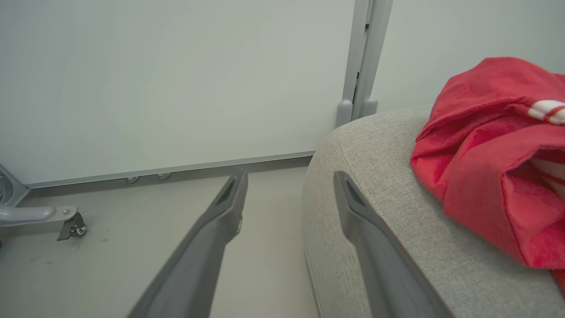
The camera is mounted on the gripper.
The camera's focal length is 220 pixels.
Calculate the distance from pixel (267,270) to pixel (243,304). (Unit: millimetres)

81 millimetres

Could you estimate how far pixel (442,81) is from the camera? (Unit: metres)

0.570 metres

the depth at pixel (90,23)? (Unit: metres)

0.394 metres

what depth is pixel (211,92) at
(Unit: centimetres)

51.4 centimetres

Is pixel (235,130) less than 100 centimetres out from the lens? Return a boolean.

True

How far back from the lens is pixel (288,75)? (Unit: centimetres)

51.3 centimetres

